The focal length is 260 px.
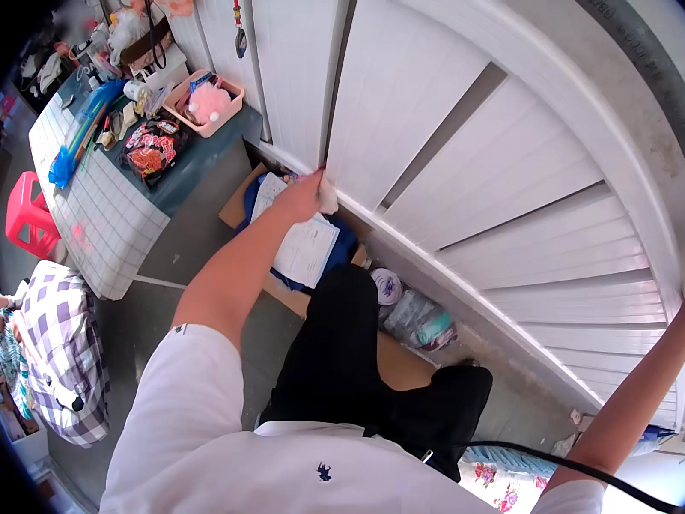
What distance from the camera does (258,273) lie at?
36.8 centimetres

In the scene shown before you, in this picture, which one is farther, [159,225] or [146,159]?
[159,225]

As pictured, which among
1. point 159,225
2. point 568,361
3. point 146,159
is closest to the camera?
point 146,159

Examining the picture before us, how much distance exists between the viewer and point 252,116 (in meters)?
0.475

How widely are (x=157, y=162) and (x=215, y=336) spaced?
14.02 inches

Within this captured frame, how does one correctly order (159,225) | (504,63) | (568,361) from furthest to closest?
1. (568,361)
2. (159,225)
3. (504,63)

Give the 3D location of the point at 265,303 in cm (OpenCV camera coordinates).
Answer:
(-30.1, 17.7, 97.5)

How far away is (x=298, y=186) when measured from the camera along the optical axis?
518mm

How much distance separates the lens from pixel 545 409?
44.48 inches

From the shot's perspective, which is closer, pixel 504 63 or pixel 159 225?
pixel 504 63

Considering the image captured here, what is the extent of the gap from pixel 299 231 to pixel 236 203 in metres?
0.227

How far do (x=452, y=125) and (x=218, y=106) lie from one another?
0.388 m

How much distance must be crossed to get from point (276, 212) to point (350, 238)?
18.38 inches

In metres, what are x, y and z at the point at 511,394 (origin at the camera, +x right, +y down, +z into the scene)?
(0.971, 0.817, 1.147)

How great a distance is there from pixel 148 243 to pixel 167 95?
297 mm

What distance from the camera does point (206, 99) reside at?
0.358m

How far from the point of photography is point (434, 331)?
996mm

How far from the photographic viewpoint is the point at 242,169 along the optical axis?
28.82 inches

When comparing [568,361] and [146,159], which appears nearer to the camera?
[146,159]

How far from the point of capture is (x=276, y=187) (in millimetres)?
794

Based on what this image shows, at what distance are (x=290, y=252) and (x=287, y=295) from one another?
0.210 metres

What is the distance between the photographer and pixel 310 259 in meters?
0.775

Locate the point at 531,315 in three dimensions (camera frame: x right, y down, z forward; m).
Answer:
(0.477, 0.150, 0.530)
